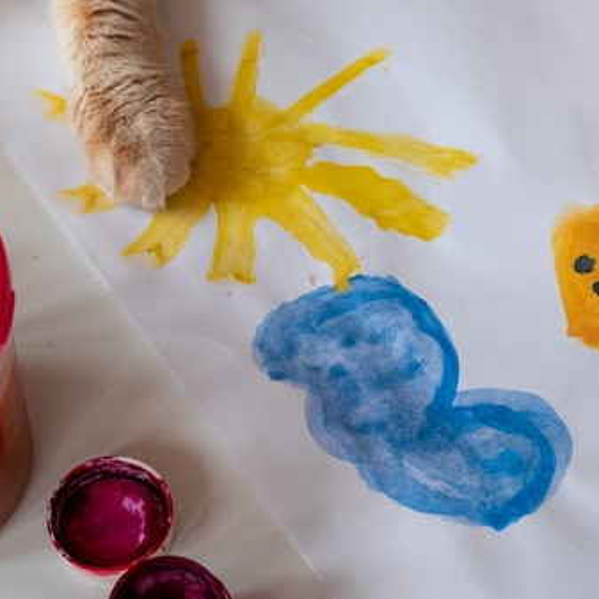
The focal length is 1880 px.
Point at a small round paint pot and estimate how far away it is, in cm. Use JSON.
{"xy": [111, 514], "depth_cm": 51.7}
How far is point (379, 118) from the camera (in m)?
0.593
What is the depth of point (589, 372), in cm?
54.9
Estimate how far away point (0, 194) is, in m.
0.569
